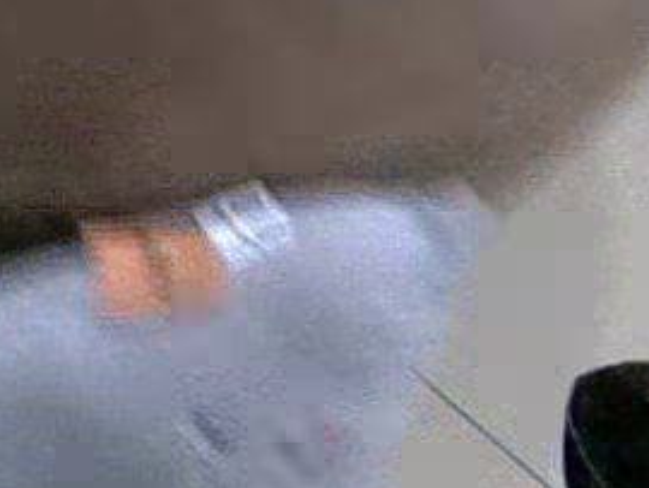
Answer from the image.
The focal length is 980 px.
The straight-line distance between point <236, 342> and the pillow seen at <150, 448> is 0.053 m.
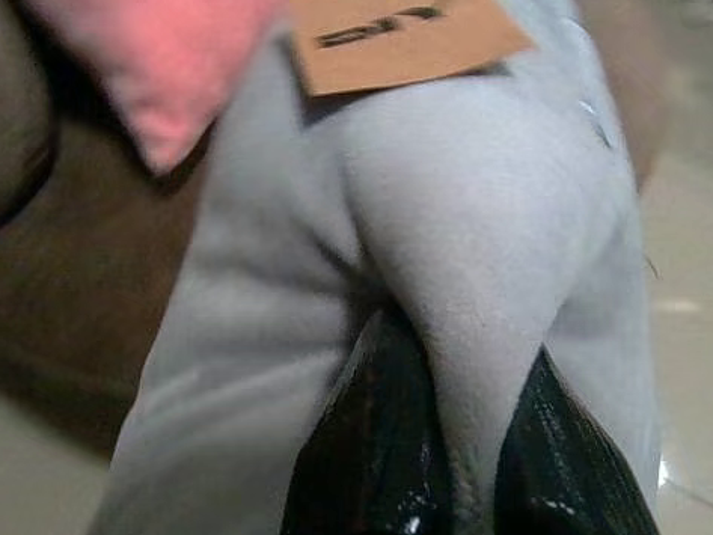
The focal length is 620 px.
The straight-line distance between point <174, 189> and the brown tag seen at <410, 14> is 0.312 m.
